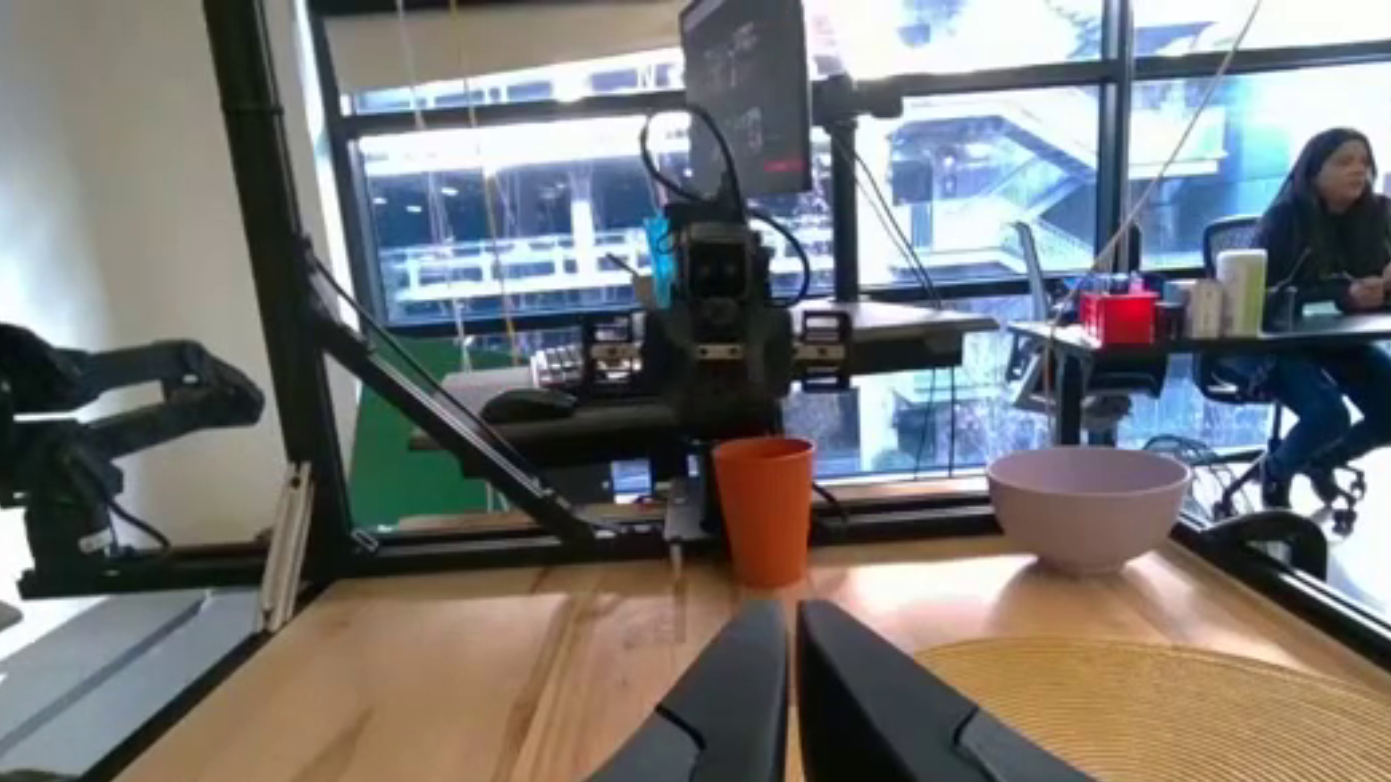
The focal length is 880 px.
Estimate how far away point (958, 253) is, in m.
3.535
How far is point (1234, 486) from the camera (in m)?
3.018
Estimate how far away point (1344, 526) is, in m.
2.888
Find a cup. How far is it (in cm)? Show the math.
Location: (762, 467)
Opposite edges: (724, 512), (810, 512)
Span in the image = 810 - 724 = 86 px
Physical span ≈ 6.6 cm
Distance = focal length * physical span / span in the image = 880 * 6.6 / 86 = 67.5 cm
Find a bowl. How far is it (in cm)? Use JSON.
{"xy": [1089, 499], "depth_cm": 62.9}
